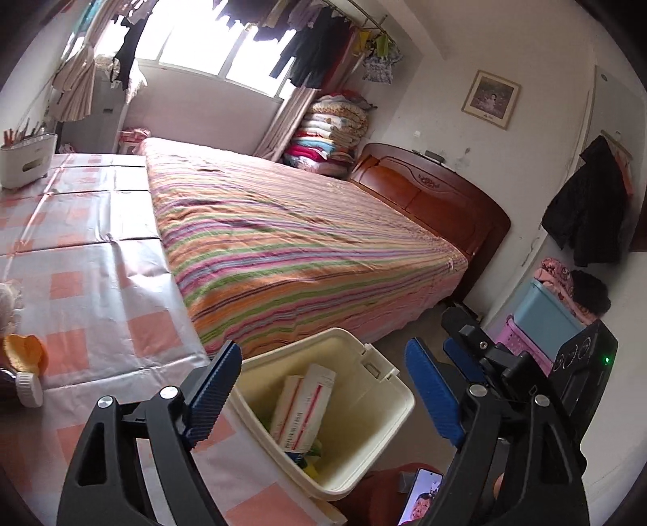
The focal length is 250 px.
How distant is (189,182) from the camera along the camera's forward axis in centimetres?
63.4

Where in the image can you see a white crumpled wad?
(10, 302)

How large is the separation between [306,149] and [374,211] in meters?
1.391

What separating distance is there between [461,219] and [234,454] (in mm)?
2159

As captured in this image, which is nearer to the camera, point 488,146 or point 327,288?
point 327,288

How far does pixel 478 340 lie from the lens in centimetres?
12.7

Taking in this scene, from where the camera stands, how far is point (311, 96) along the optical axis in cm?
231.1

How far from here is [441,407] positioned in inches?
2.89

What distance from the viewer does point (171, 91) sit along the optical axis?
1569mm

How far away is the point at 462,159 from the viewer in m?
1.819

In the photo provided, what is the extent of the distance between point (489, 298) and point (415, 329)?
0.940m

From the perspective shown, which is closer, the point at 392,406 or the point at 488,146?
the point at 392,406

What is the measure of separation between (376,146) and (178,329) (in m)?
2.664

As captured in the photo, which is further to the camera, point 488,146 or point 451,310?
point 488,146

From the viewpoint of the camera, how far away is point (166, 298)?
27.0 cm

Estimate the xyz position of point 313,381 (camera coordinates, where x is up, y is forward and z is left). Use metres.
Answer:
(-0.149, 0.324, 0.014)

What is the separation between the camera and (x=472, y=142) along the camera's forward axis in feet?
5.638

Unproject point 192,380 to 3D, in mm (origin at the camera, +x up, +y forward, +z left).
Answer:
(-40, 79, 50)
